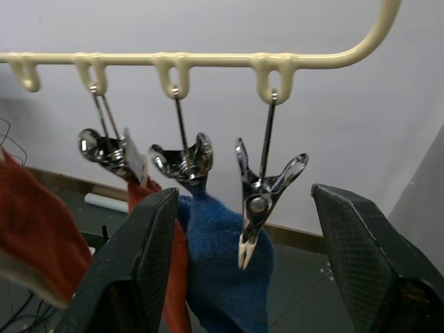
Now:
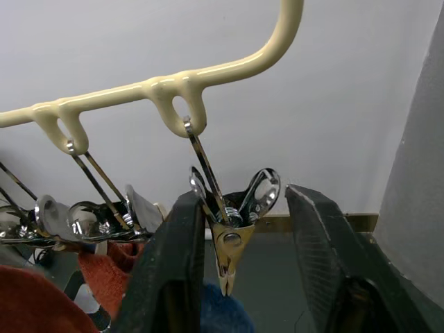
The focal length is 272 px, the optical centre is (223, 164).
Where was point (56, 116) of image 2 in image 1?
moved
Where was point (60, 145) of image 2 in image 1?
moved
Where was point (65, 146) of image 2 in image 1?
moved
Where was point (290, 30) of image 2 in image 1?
moved
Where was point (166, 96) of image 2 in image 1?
moved
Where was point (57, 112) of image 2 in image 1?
moved
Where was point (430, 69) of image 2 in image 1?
out of view
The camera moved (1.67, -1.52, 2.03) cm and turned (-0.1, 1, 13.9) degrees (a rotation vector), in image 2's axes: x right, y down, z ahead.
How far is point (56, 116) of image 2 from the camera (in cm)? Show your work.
Same point in image 1: it moved, so can't triangulate
Depth: about 12.2 cm
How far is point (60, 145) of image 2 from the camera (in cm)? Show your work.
Same point in image 1: it moved, so can't triangulate
Depth: about 13.3 cm
